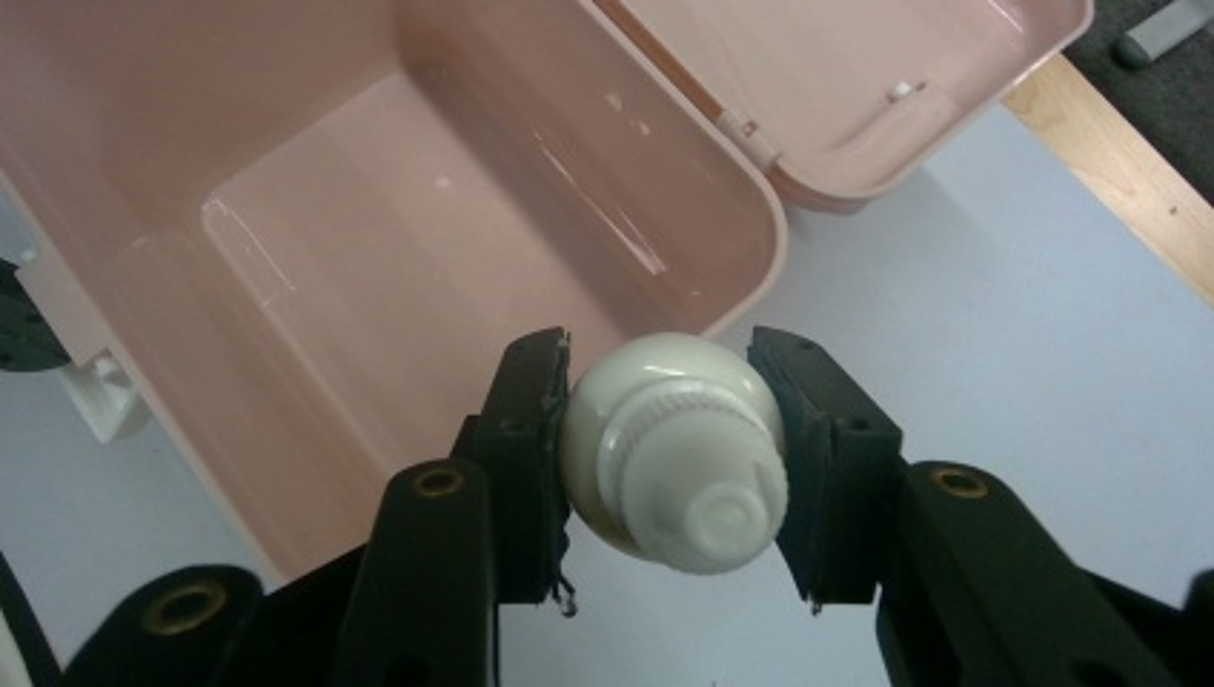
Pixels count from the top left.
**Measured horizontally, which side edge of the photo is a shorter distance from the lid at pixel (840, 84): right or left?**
right

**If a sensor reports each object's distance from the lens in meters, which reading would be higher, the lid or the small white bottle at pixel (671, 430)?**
the lid

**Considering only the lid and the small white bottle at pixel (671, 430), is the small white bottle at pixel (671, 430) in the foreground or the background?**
the foreground

